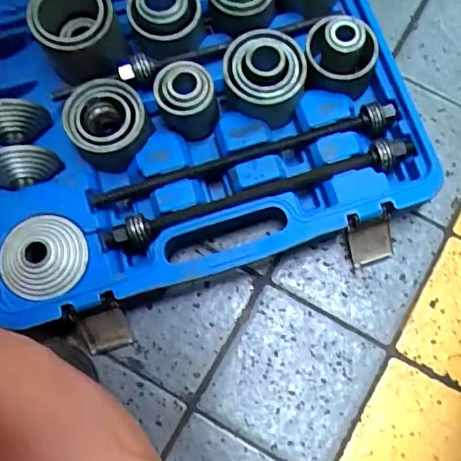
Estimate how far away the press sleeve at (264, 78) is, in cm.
53.7
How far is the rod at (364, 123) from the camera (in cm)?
54.0
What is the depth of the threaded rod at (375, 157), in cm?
52.4
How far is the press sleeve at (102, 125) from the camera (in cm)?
52.8
